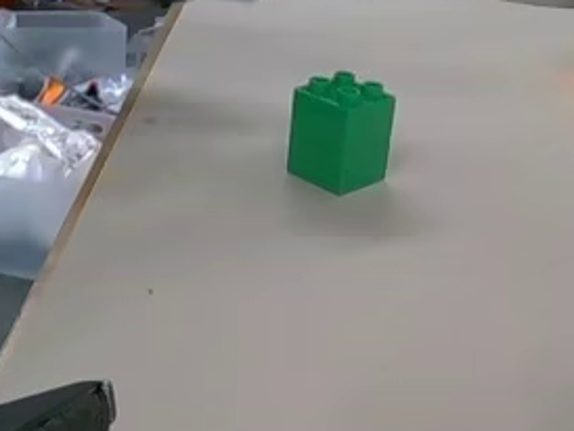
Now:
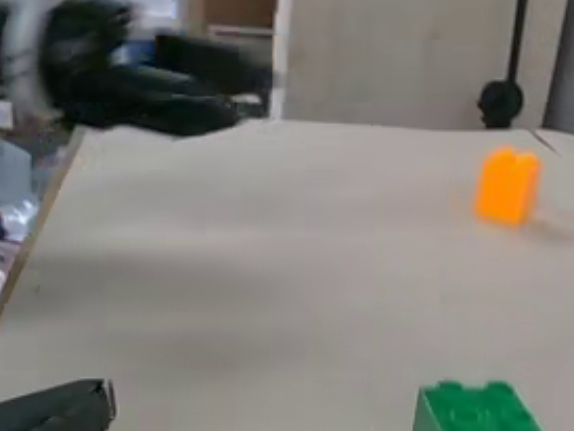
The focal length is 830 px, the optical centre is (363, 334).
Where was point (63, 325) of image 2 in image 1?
[173, 148]
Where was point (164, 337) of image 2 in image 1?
[266, 166]
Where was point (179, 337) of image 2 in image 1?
[280, 167]
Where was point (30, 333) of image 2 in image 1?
[142, 153]
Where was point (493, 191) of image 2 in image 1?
out of view
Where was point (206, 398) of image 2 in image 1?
[304, 218]
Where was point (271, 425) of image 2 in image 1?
[364, 245]
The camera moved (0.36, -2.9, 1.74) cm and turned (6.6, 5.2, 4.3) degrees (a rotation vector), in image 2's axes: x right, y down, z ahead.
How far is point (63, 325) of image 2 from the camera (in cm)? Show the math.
Same point in image 1: (173, 148)
Lens distortion: small
Corrected for the turn = (173, 148) rotated by (-6.6, -5.2, -4.3) degrees = (86, 260)
Disparity in y = 260 - 325 = -65 px
Pixels from centre = 260 - 334 = -74 px
Depth = (focal length × move down - pixels from centre × move ahead) / disparity = (830 × (-2.9) - (-74) × 1.74) / (-65) = (-2407 - (-128.76)) / (-65) = -2278.24 / (-65) = 35.0 cm
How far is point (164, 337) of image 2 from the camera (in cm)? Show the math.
Same point in image 1: (266, 166)
Lens distortion: small
Corrected for the turn = (266, 166) rotated by (-6.6, -5.2, -4.3) degrees = (182, 272)
Disparity in y = 272 - 337 = -65 px
Pixels from centre = 272 - 334 = -62 px
Depth = (focal length × move down - pixels from centre × move ahead) / disparity = (830 × (-2.9) - (-62) × 1.74) / (-65) = (-2407 - (-107.88)) / (-65) = -2299.12 / (-65) = 35.4 cm
